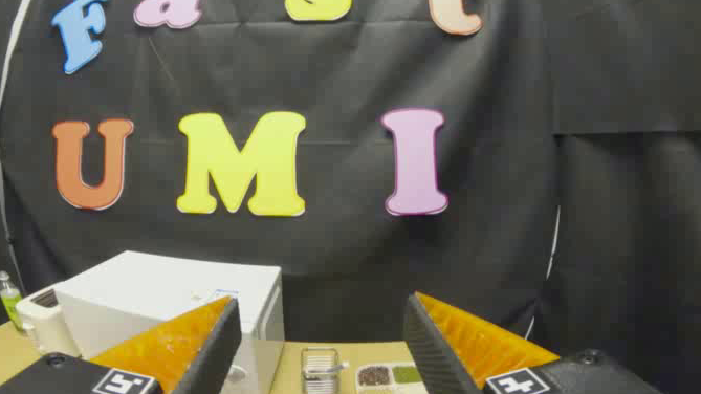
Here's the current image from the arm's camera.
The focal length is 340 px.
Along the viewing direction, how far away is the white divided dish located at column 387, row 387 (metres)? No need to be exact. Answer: 0.59 metres.
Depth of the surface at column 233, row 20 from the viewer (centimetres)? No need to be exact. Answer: 78 centimetres.
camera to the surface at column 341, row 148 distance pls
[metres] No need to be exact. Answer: 0.84 metres.
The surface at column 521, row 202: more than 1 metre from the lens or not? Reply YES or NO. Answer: NO.
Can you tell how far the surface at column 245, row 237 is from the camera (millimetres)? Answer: 860 millimetres.
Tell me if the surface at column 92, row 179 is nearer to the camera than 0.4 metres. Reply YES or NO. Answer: NO.
